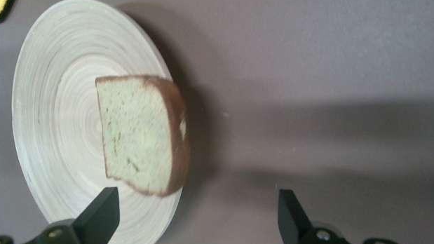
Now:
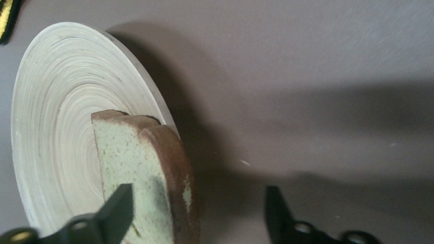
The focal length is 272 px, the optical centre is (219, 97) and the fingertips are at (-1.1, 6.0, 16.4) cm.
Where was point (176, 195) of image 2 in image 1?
[174, 126]
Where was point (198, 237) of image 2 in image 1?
[189, 161]
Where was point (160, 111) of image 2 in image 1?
[161, 67]
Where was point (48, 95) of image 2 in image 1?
[50, 66]
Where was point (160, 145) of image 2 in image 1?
[164, 88]
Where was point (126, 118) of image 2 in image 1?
[131, 75]
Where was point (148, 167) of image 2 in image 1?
[152, 107]
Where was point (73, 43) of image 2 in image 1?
[81, 17]
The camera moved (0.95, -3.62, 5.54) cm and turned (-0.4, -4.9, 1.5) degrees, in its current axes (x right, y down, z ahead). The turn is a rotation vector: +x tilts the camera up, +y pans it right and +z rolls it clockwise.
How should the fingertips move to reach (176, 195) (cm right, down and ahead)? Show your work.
Same point in image 1: (174, 126)
Lens distortion: small
Corrected for the turn = (174, 126) rotated by (0.4, 4.9, -1.5) degrees = (198, 125)
Disparity in y = 125 - 195 = -70 px
Pixels from centre = 125 - 97 = 28 px
Depth = (focal length · move down - pixels from centre · move ahead) / disparity = (272 · (-3.62) - 28 · 5.54) / (-70) = (-984.64 - 155.12) / (-70) = -1139.76 / (-70) = 16.3 cm
Right of the camera = (x - centre x) · depth / focal length = (176 - 219) · 16.3 / 272 = -2.6 cm
Down from the camera = (y - centre y) · depth / focal length = (195 - 97) · 16.3 / 272 = 5.9 cm
From the fingertips = (right, down, depth) - fingertips = (-2.6, 5.9, 16.3) - (-1.1, 6.0, 16.4) = (-1.5, -0.1, -0.1) cm
Between the fingers? yes
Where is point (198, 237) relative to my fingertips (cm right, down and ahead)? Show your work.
Same point in image 1: (189, 161)
Lens distortion: small
Corrected for the turn = (189, 161) rotated by (0.4, 4.9, -1.5) degrees = (214, 159)
Disparity in y = 159 - 237 = -78 px
Pixels from centre = 159 - 97 = 62 px
Depth = (focal length · move down - pixels from centre · move ahead) / disparity = (272 · (-3.62) - 62 · 5.54) / (-78) = (-984.64 - 343.48) / (-78) = -1328.12 / (-78) = 17.0 cm
Right of the camera = (x - centre x) · depth / focal length = (198 - 219) · 17.0 / 272 = -1.3 cm
Down from the camera = (y - centre y) · depth / focal length = (237 - 97) · 17.0 / 272 = 8.8 cm
From the fingertips = (right, down, depth) - fingertips = (-1.3, 8.8, 17.0) - (-1.1, 6.0, 16.4) = (-0.2, 2.8, 0.6) cm
Between the fingers? no
